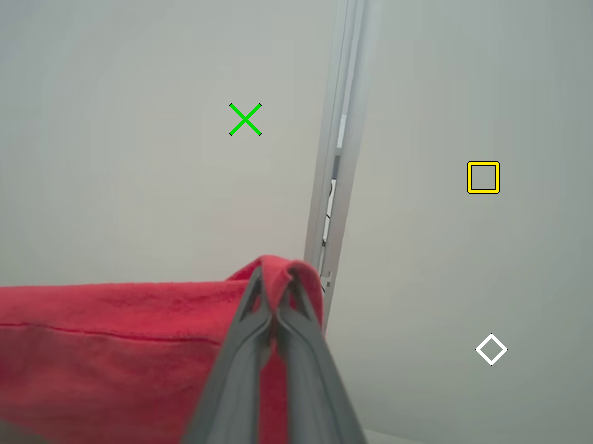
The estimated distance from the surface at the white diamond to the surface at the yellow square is 33.9 centimetres.
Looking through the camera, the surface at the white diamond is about 62.5 centimetres away.
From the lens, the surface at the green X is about 61.8 centimetres away.
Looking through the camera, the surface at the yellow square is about 57.1 centimetres away.
